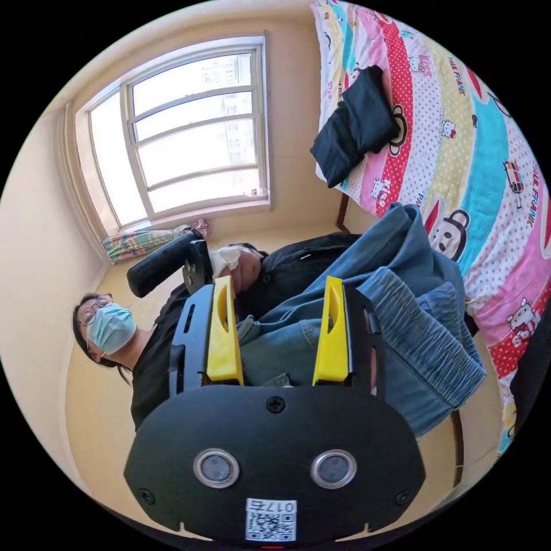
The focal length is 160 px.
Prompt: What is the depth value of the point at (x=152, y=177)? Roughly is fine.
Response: Looking through the camera, the point at (x=152, y=177) is about 141 centimetres away.

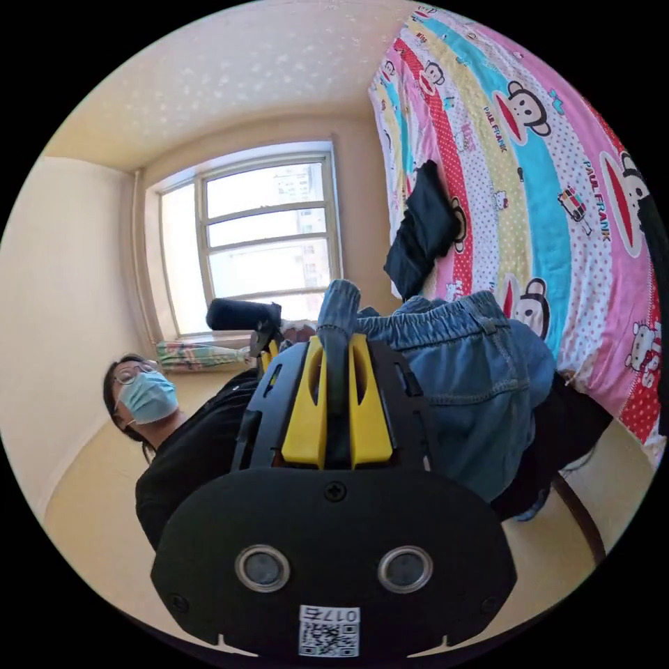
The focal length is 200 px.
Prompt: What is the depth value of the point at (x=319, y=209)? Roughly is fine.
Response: Looking through the camera, the point at (x=319, y=209) is about 183 centimetres away.

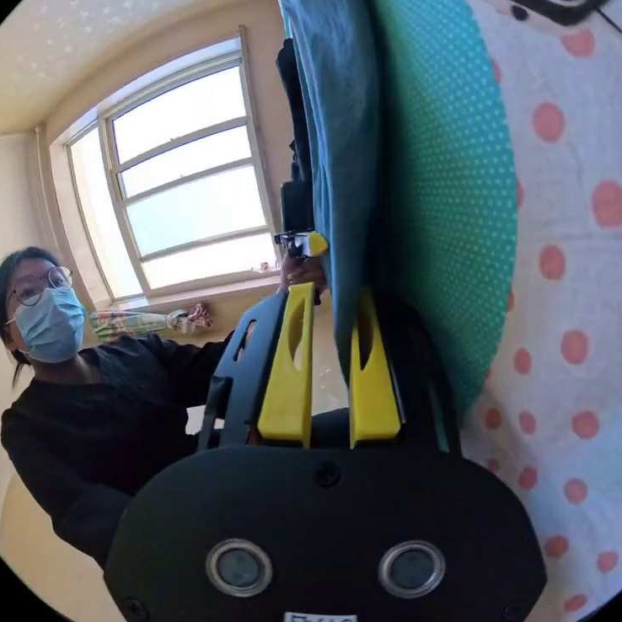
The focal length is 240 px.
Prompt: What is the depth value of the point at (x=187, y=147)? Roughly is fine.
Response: Looking through the camera, the point at (x=187, y=147) is about 163 centimetres away.

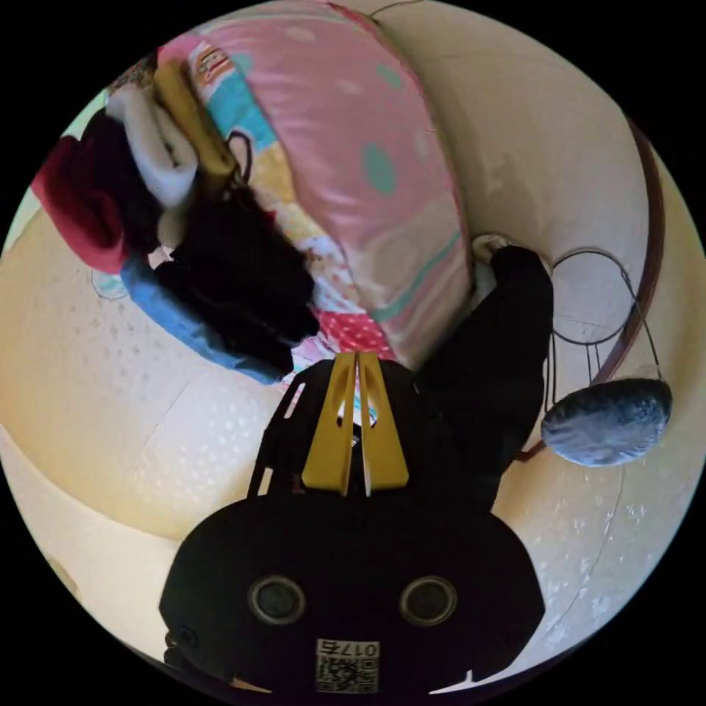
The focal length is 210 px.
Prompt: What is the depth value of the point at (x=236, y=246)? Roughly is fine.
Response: Looking through the camera, the point at (x=236, y=246) is about 26 centimetres away.

